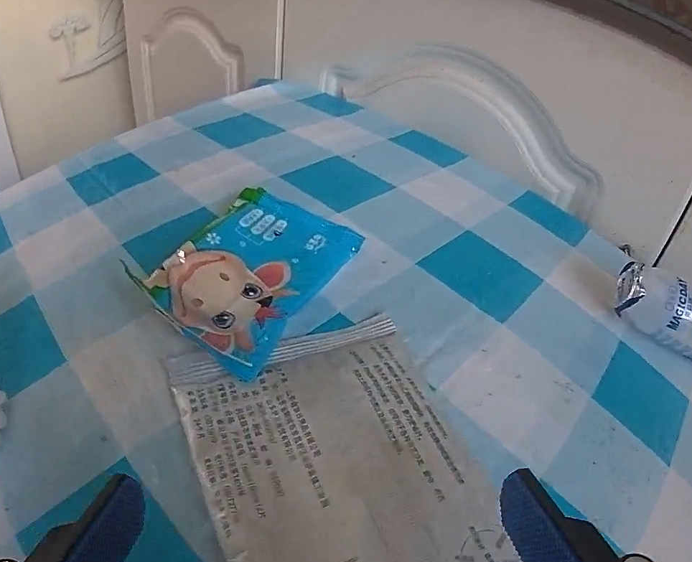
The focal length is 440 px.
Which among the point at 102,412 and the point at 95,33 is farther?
the point at 95,33

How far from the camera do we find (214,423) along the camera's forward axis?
0.468ft

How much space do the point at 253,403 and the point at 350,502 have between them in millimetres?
52

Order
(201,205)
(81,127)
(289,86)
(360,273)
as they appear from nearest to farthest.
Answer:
(360,273)
(201,205)
(289,86)
(81,127)

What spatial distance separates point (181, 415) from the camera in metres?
0.151

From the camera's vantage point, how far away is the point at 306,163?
30.4 cm

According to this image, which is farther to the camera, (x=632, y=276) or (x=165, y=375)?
(x=632, y=276)

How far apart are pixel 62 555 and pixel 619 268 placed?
0.326 meters

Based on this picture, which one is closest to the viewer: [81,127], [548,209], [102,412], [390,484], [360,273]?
[390,484]

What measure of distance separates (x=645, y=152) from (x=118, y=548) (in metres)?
0.357

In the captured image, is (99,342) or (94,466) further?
(99,342)

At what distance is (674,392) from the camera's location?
19.1 cm

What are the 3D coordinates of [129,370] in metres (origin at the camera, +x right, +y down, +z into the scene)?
(-0.090, 0.034, 0.165)

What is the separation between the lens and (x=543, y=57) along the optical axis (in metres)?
0.274

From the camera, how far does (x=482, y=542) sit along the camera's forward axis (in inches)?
4.34

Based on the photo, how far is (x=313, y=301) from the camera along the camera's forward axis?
205mm

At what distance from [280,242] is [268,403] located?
8.9 cm

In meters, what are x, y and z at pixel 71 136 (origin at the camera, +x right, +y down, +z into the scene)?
(-0.525, -0.306, 0.714)

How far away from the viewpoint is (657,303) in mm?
198

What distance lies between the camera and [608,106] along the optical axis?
0.258 m

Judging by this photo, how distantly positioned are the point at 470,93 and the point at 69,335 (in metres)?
0.328

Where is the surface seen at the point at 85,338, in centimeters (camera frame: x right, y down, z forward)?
(-11.7, 2.2, 17.3)

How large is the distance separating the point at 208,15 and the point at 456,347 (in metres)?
0.520
